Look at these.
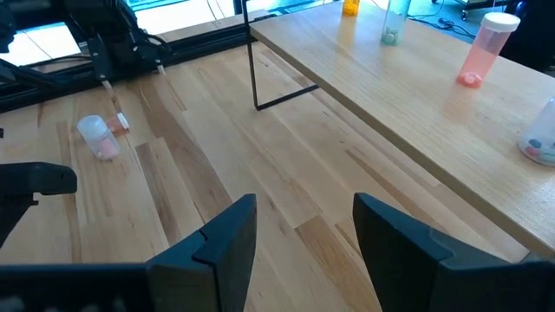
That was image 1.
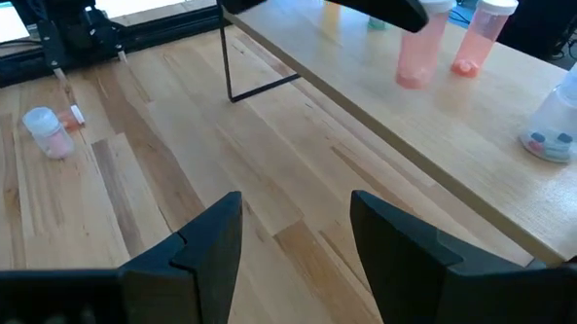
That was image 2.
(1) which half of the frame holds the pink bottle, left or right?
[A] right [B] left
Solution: A
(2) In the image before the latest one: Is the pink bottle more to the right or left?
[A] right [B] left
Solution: A
